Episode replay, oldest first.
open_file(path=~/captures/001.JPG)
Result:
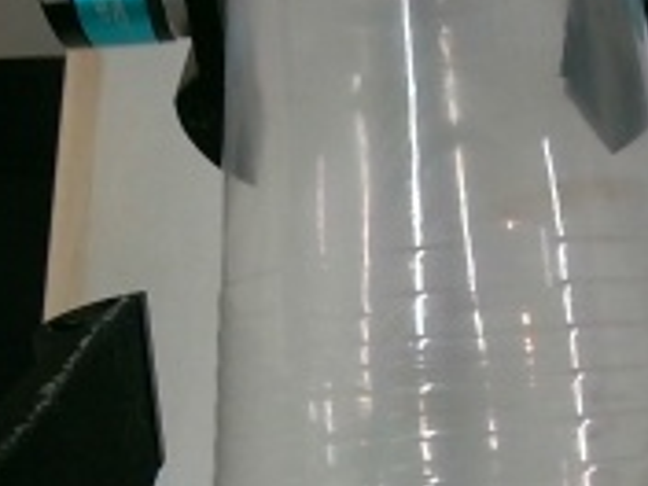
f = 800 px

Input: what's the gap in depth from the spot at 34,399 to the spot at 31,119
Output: My estimate is 38.1 centimeters.
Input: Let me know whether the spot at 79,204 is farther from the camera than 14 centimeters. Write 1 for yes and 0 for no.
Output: 1
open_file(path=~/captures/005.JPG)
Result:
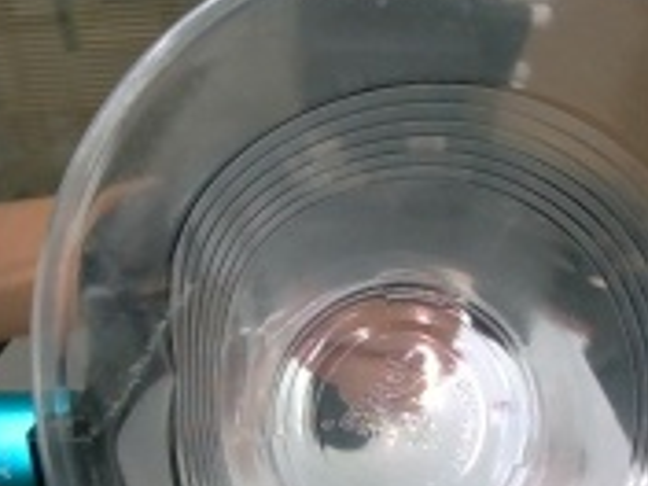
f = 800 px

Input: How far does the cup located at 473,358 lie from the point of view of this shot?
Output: Roughly 12.9 centimeters from the viewpoint.
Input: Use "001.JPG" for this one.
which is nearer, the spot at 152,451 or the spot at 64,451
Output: The spot at 64,451.
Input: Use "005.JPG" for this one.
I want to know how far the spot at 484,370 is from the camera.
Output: 12.8 centimeters or so.
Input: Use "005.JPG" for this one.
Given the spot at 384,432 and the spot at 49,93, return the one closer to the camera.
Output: That would be the spot at 384,432.
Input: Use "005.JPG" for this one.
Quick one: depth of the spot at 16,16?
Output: The depth is 252.6 centimeters.
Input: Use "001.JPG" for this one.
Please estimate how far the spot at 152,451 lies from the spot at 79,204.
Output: Straight line: 16.5 centimeters.
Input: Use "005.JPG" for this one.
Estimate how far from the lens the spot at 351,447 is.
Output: Estimated at 12.0 centimeters.
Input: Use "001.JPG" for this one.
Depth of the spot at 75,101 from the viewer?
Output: Roughly 26.3 centimeters.
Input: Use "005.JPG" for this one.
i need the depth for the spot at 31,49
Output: 256.2 centimeters.
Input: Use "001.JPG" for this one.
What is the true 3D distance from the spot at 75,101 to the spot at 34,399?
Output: About 20.5 centimeters apart.
